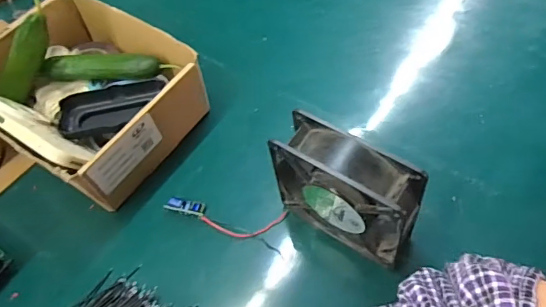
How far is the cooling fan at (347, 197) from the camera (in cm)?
38.3
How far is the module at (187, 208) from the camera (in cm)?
44.3
